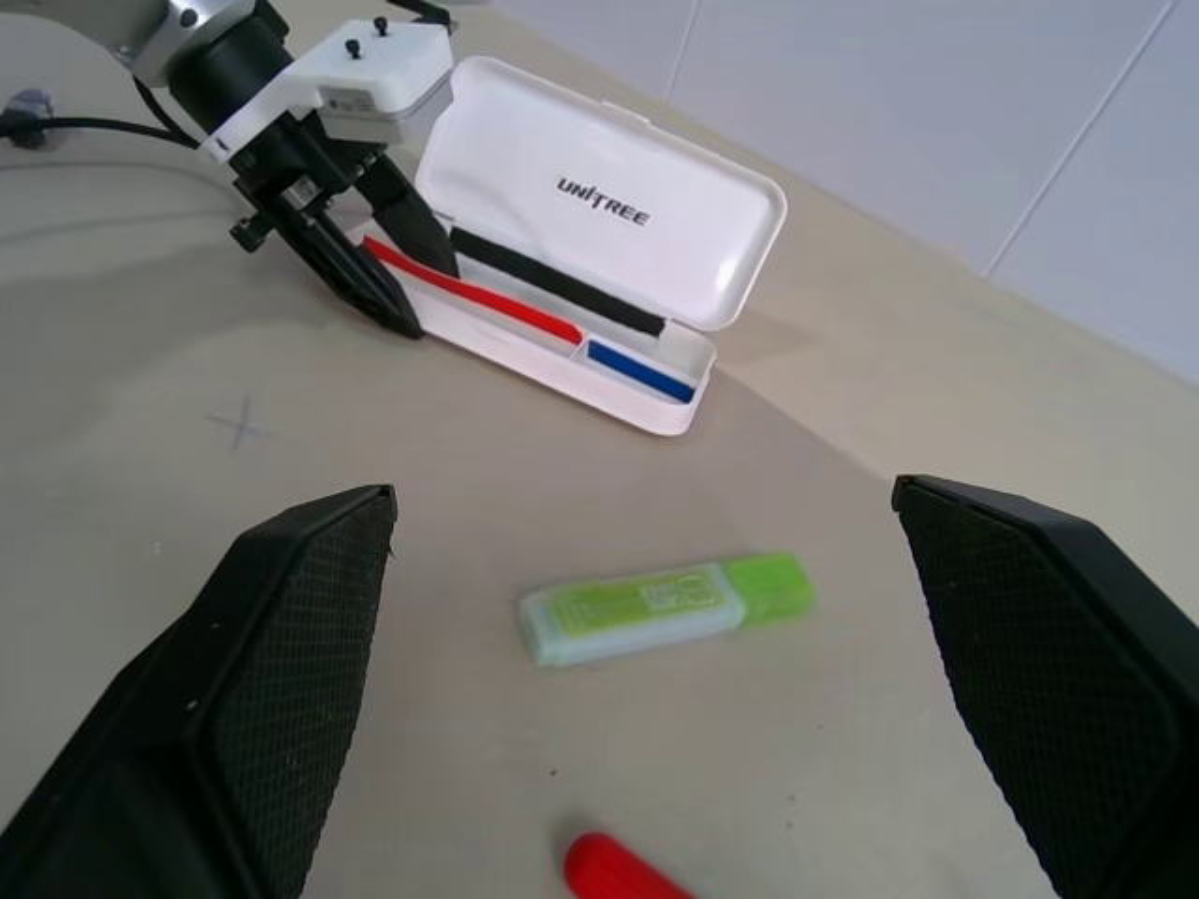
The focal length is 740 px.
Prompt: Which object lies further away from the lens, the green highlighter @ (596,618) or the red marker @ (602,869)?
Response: the green highlighter

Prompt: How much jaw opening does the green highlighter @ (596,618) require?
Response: 26 mm

